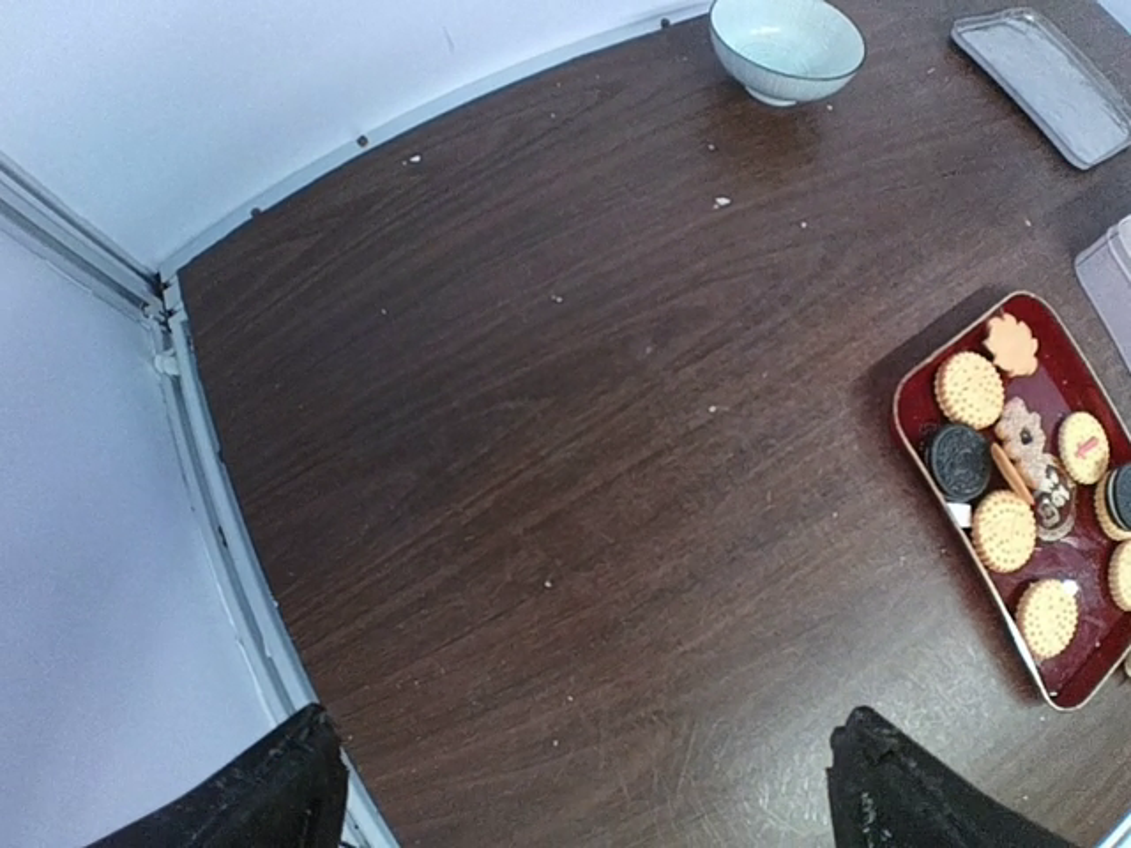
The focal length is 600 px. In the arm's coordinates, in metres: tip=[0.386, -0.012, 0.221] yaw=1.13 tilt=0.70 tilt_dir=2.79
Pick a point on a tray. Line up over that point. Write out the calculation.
Tray: at (1066, 387)
Spot straight below the gripper: (615, 652)
Offset right in the image ~ 0.312 m
Offset up in the image ~ 0.146 m
Image right, in the arm's axes = (cos(yaw), sin(yaw)) = (cos(1.13), sin(1.13)) = (0.427, 0.904)
Image up, in the arm's axes = (-sin(yaw), cos(yaw)) = (-0.904, 0.427)
Move = offset right * image right + offset up * image up = 0.312 * (0.427, 0.904) + 0.146 * (-0.904, 0.427) = (0.001, 0.344) m
Goal = tip + move = (0.386, -0.012) + (0.001, 0.344) = (0.387, 0.332) m
Distance to move = sqrt(0.001**2 + 0.344**2) = 0.344 m
Lined up before the move (within 0.02 m)? 0.344 >= 0.02, so no
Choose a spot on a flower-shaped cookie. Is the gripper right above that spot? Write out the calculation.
Flower-shaped cookie: at (1011, 343)
Spot straight below the gripper: (615, 652)
Offset right in the image ~ 0.259 m
Offset up in the image ~ 0.171 m
Image right, in the arm's axes = (cos(yaw), sin(yaw)) = (cos(1.13), sin(1.13)) = (0.427, 0.904)
Image up, in the arm's axes = (-sin(yaw), cos(yaw)) = (-0.904, 0.427)
Move = offset right * image right + offset up * image up = 0.259 * (0.427, 0.904) + 0.171 * (-0.904, 0.427) = (-0.044, 0.307) m
Goal = tip + move = (0.386, -0.012) + (-0.044, 0.307) = (0.342, 0.295) m
Distance to move = sqrt((-0.044)**2 + 0.307**2) = 0.310 m
Lined up (within 0.02 m)? 0.310 >= 0.02, so no
